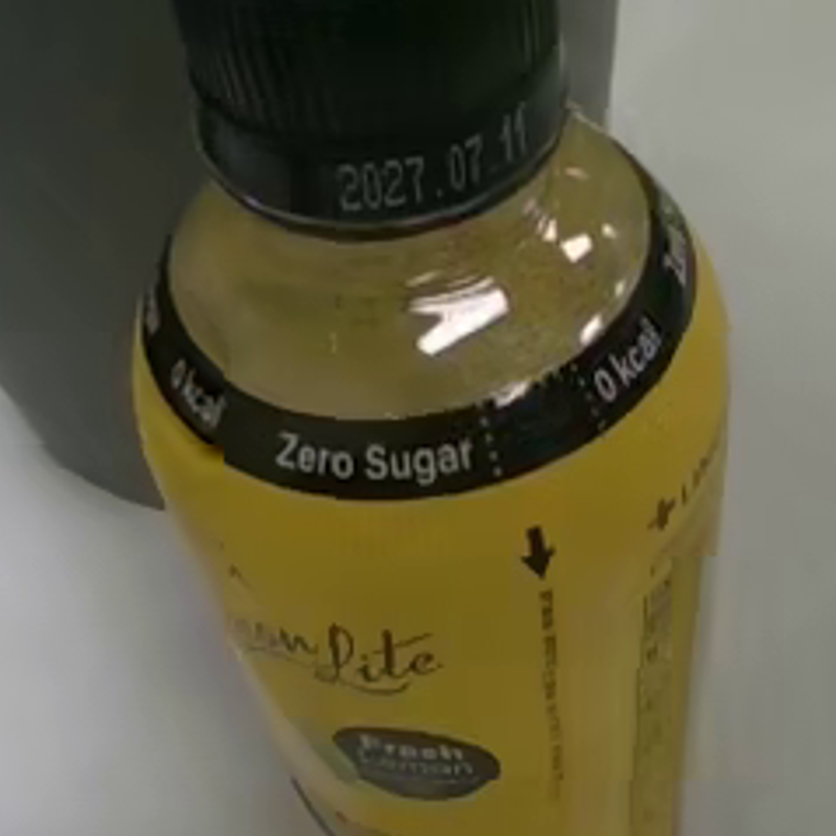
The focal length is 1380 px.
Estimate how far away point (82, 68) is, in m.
0.204
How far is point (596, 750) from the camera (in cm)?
15.8
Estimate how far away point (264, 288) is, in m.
0.120
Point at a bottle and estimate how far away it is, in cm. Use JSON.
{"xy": [435, 407], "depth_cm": 11.8}
